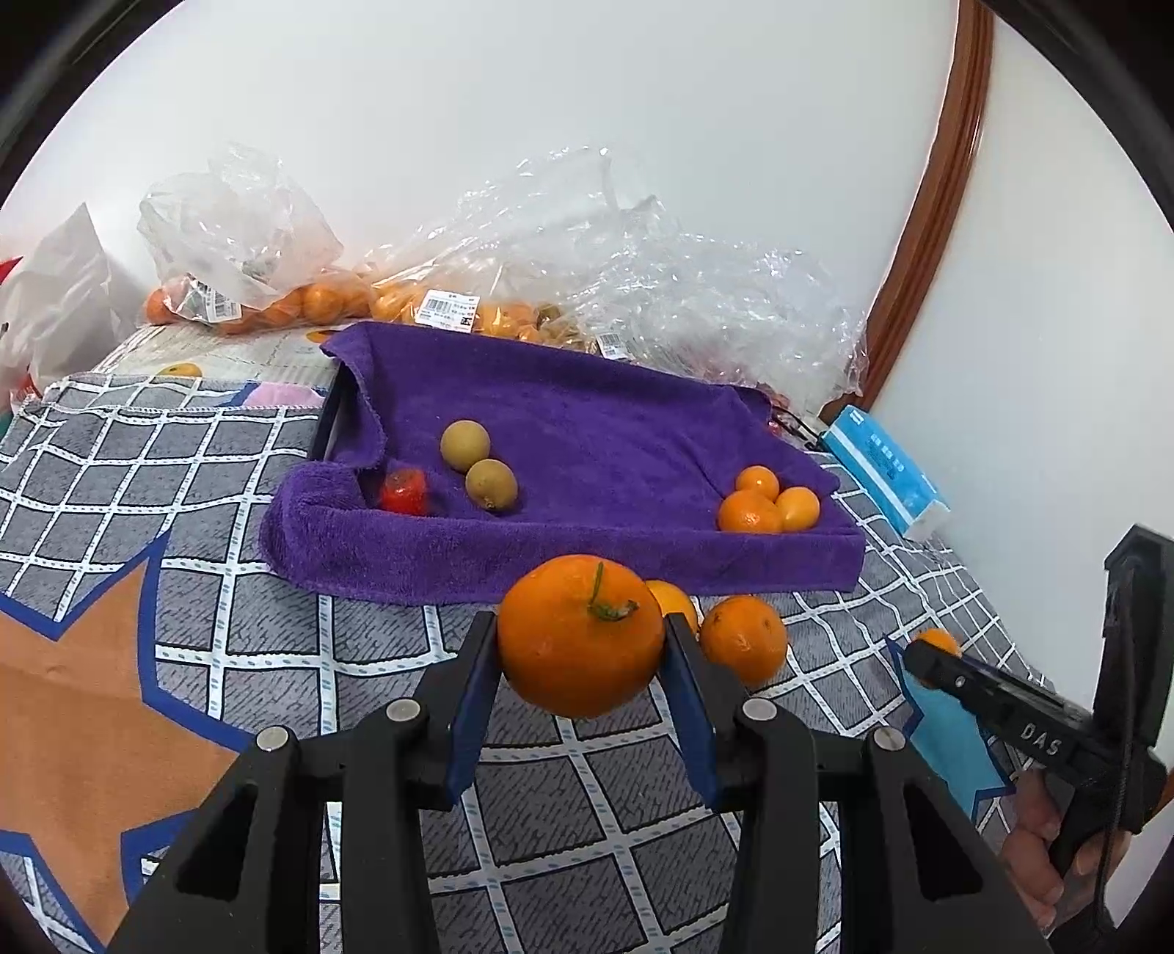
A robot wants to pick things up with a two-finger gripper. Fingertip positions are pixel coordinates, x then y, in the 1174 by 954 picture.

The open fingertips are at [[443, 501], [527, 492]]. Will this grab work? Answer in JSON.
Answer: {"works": true}

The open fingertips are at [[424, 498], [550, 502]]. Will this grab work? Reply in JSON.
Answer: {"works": true}

